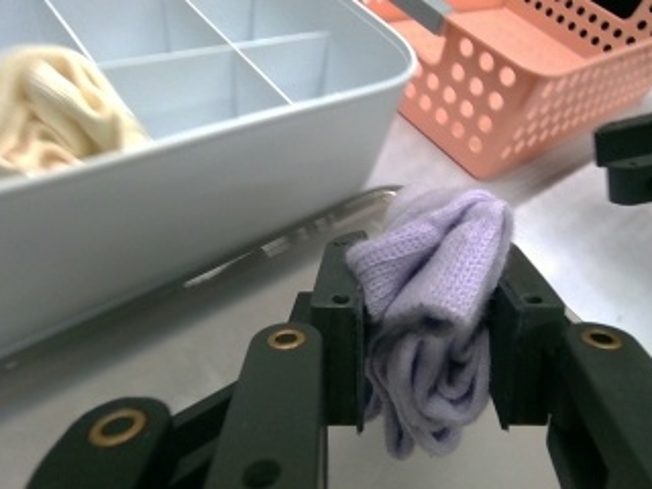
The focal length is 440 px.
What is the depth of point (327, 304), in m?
0.076
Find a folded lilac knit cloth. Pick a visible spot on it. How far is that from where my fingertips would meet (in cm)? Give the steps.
Where the fingertips would meet: pixel (411, 274), depth ~ 11.4 cm
Folded lilac knit cloth: pixel (435, 276), depth ~ 8.0 cm
Ahead = object depth - fingertip depth = 8.0 - 11.4 = -3.4 cm
Right of the fingertips ~ 0.1 cm
Down from the fingertips ~ -0.2 cm
Straight-line distance = sqrt(ahead**2 + right**2 + down**2) = sqrt((-3.4)**2 + 0.1**2 + (-0.2)**2) = 3.4 cm
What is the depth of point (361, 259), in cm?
8.7
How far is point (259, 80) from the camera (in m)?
0.204
